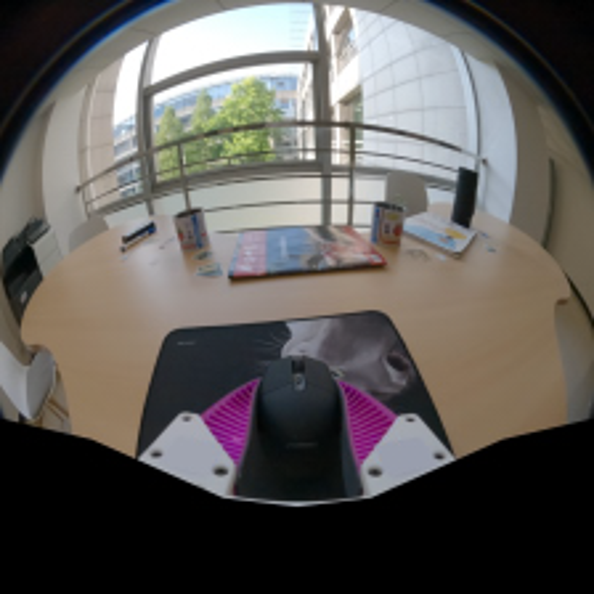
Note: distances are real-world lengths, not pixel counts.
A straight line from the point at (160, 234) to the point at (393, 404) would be 0.719m long.
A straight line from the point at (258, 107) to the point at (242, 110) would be 0.121m long.
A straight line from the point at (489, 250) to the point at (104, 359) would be 0.894m long.
